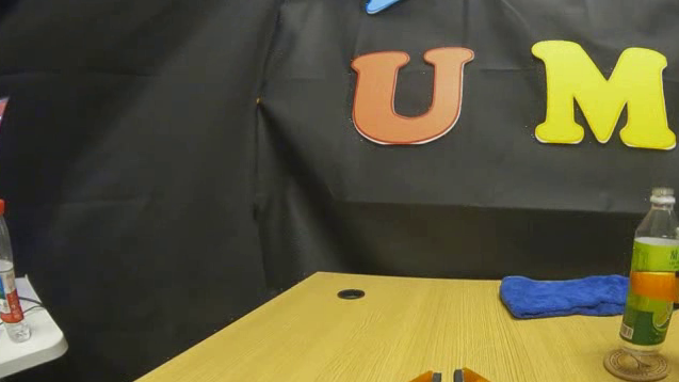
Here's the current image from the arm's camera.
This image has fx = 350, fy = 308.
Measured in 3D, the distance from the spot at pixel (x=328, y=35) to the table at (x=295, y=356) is 35.1 inches.
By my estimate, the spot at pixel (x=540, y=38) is 24.2 inches from the camera.
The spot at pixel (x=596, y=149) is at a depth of 21.3 inches.
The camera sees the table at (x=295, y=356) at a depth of 14.4 inches.
